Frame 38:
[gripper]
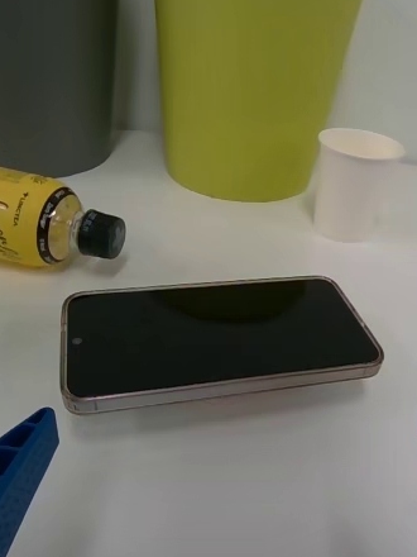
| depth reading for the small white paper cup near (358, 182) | 39.2 cm |
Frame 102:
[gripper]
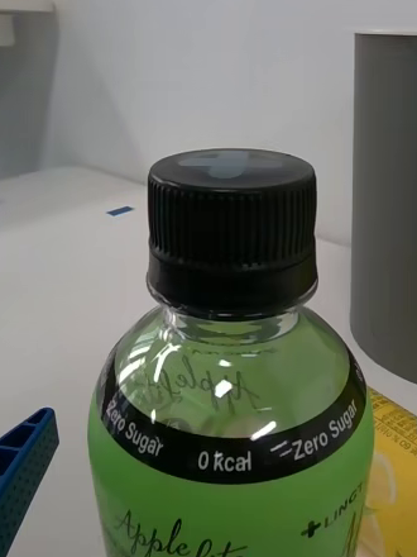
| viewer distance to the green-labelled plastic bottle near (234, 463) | 8.4 cm |
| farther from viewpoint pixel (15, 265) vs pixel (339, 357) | pixel (15, 265) |
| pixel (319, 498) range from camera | 8.7 cm |
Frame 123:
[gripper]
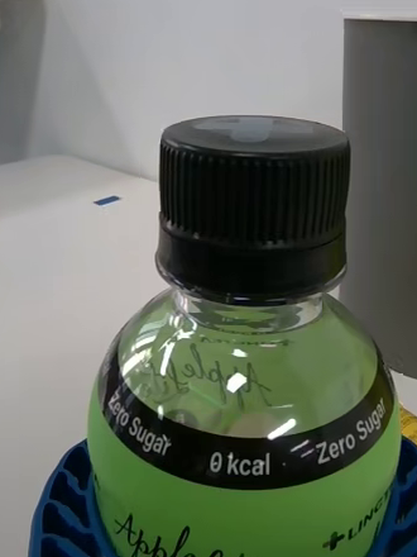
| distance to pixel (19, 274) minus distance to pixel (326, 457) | 39.7 cm |
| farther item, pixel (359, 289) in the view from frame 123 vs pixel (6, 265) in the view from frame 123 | pixel (6, 265) in the view from frame 123 |
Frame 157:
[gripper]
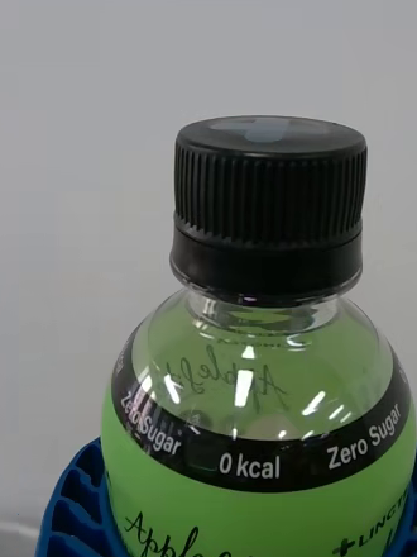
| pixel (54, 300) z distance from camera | 27.3 cm |
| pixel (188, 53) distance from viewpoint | 22.0 cm |
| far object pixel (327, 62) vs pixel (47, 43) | pixel (47, 43) |
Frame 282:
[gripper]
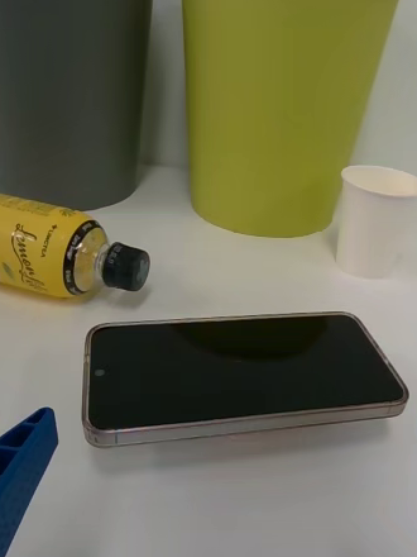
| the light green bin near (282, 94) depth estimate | 40.9 cm |
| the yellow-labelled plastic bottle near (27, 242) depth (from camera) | 33.7 cm |
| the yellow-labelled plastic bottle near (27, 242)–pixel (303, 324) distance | 19.0 cm |
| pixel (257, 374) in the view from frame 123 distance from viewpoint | 9.4 cm |
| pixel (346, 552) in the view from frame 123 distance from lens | 9.6 cm |
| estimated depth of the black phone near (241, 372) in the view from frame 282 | 25.7 cm |
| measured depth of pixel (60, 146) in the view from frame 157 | 25.0 cm |
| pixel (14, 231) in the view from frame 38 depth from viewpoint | 33.0 cm |
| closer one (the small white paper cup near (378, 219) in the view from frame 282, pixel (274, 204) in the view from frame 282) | the small white paper cup near (378, 219) in the view from frame 282 |
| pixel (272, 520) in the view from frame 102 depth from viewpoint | 8.5 cm |
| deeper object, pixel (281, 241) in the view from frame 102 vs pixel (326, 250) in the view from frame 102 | pixel (326, 250) in the view from frame 102 |
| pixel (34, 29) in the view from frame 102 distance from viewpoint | 82.7 cm |
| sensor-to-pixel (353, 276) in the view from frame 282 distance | 43.1 cm |
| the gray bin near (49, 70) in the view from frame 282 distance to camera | 42.6 cm |
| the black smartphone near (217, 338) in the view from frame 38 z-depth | 25.8 cm |
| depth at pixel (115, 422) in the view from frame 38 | 26.0 cm |
